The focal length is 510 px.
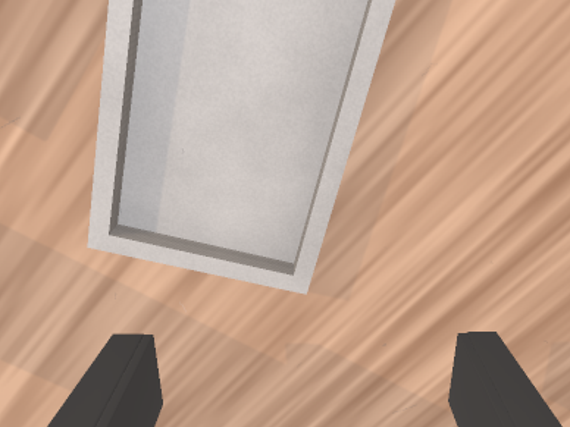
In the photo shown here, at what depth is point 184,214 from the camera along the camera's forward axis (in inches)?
6.13

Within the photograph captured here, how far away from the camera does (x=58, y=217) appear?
0.160 m

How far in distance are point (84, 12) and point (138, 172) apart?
0.139 ft

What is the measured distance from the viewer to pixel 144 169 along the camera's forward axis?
0.151 metres

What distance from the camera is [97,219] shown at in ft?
0.486

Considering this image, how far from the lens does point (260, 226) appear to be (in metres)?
0.156

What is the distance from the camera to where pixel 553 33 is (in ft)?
0.448

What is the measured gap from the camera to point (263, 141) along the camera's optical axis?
0.147 m

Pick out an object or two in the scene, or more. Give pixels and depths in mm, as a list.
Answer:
- tray (237, 77): 141 mm

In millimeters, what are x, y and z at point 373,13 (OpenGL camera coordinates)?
(22, 48, -126)

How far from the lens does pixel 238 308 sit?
0.561ft

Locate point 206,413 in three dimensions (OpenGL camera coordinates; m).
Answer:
(-0.029, -0.075, -0.188)
